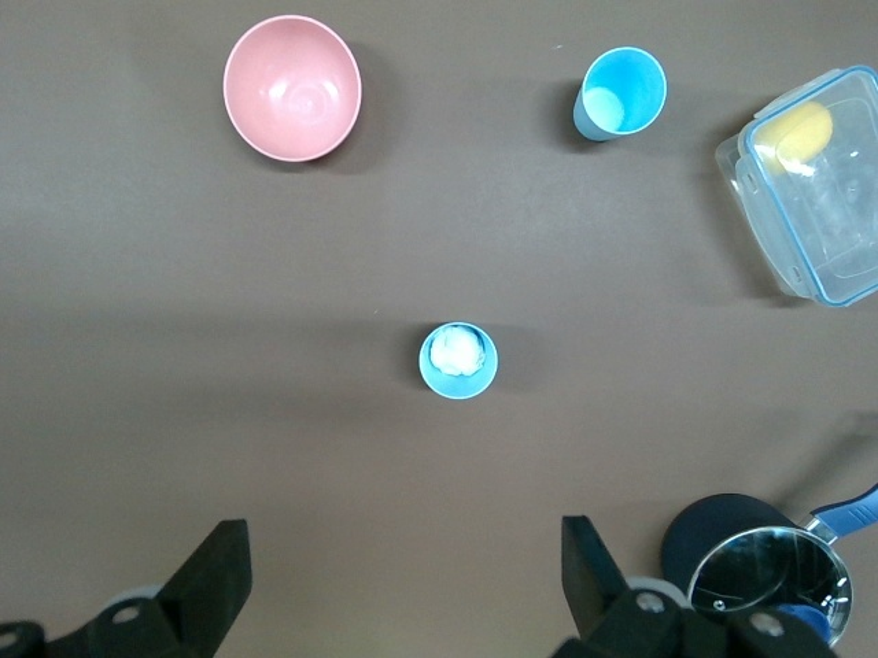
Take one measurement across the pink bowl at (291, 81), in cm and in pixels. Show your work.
True size ~ 13.4 cm
Edge pixels: (224, 88), (361, 88)
Size in pixels = 361 - 224 = 137 px
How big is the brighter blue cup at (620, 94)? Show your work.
True size ~ 8.6 cm
Edge pixels: (620, 47), (620, 136)
Size in pixels = 136 - 47 = 89 px
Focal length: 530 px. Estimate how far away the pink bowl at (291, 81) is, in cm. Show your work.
Distance from the camera = focal length * true size / size in pixels = 530 * 13.4 / 137 = 51.8 cm
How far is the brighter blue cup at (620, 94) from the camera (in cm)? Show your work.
Distance from the camera = focal length * true size / size in pixels = 530 * 8.6 / 89 = 51.2 cm
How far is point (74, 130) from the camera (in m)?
0.559
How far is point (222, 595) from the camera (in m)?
0.131
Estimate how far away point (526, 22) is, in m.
0.537
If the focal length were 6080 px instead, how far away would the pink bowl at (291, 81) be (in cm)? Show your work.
Distance from the camera = focal length * true size / size in pixels = 6080 * 13.4 / 137 = 594.7 cm
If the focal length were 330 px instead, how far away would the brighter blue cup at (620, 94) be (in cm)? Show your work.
Distance from the camera = focal length * true size / size in pixels = 330 * 8.6 / 89 = 31.9 cm
